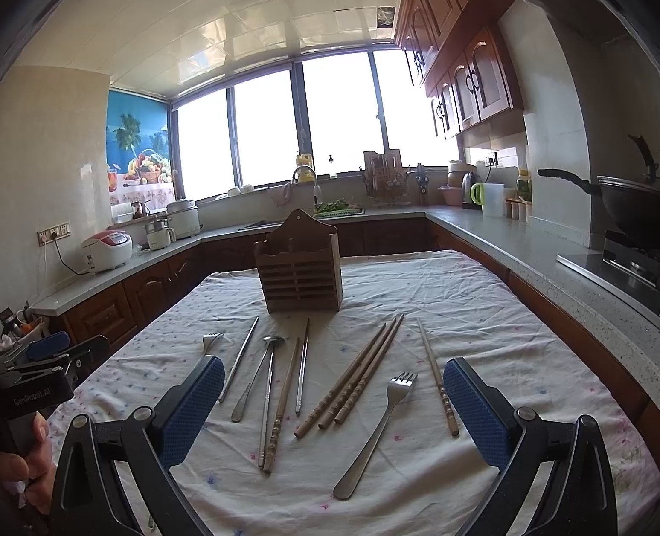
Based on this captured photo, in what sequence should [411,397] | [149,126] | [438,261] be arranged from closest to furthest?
1. [411,397]
2. [438,261]
3. [149,126]

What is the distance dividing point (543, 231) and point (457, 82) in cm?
99.3

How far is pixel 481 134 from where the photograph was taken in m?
1.248

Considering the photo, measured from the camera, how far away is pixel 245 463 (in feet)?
0.597

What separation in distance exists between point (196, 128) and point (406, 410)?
2800mm

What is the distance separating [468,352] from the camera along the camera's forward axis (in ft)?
0.974

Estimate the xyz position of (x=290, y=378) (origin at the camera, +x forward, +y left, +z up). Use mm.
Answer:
(303, 50, -136)

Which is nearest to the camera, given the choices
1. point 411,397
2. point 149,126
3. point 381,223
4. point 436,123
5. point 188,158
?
point 411,397

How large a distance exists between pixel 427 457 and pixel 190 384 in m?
0.199

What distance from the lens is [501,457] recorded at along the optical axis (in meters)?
0.049

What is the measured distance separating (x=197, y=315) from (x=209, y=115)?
2385 mm

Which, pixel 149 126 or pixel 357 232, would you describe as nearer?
pixel 357 232

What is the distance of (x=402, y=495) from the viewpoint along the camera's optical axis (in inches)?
5.44

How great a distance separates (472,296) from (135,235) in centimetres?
206.2

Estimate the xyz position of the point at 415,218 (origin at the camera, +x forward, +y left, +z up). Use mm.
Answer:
(1390, -473, 278)

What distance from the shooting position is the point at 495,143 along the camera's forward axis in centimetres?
130.7

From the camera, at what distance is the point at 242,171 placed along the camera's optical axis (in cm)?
221.4

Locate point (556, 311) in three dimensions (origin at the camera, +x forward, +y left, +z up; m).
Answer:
(0.310, -0.373, -0.066)

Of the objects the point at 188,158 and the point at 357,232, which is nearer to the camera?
the point at 357,232

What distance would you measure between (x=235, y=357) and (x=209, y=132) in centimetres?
249.5

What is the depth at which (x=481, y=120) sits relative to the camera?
0.940 metres

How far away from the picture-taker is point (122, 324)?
0.921 metres

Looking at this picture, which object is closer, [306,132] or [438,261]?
[438,261]
